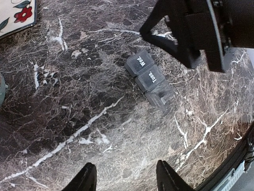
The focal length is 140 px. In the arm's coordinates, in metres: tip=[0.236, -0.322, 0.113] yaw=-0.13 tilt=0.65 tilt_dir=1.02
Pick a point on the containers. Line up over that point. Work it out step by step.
Containers: pixel (149, 77)
Going straight down, the gripper lands at: (105, 144)
Offset right in the image ≈ 0.060 m
Offset up in the image ≈ 0.096 m
Image right, in the arm's axes = (cos(yaw), sin(yaw)) = (cos(-0.13), sin(-0.13)) = (0.992, -0.130)
Image up, in the arm's axes = (-sin(yaw), cos(yaw)) = (0.130, 0.992)
Move = offset right × image right + offset up × image up = 0.060 × (0.992, -0.130) + 0.096 × (0.130, 0.992) = (0.072, 0.087) m
Target = tip + move = (0.236, -0.322) + (0.072, 0.087) = (0.308, -0.235) m
Distance to move = √(0.072² + 0.087²) = 0.113 m
Lined up to begin with (within 0.02 m)? 0.113 ≥ 0.02, so no
